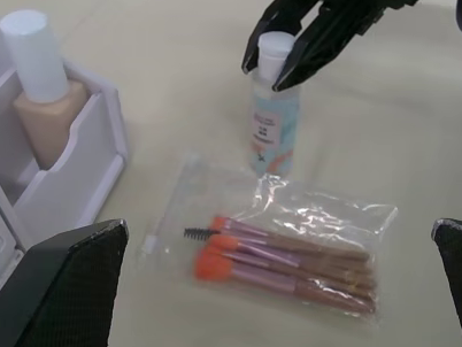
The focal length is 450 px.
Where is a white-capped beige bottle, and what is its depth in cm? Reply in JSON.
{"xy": [52, 100], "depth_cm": 25.8}
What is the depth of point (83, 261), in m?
0.076
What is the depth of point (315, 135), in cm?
35.9
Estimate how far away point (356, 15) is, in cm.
26.6
